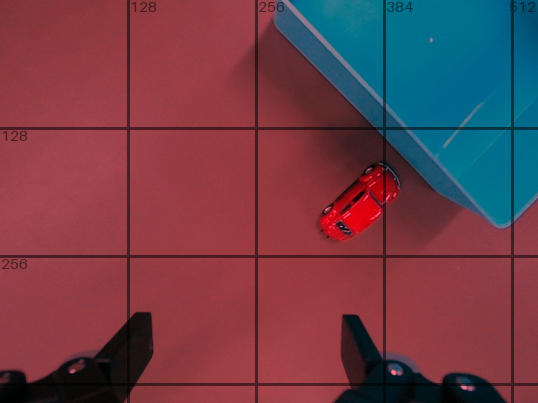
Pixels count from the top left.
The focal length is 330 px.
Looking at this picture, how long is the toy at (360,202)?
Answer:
I'd put the toy at (360,202) at 112 millimetres.
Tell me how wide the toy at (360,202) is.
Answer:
It measures about 50 millimetres.
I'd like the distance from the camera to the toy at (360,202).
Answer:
That's 376 millimetres.
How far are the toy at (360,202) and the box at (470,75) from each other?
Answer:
Close to 205 millimetres.
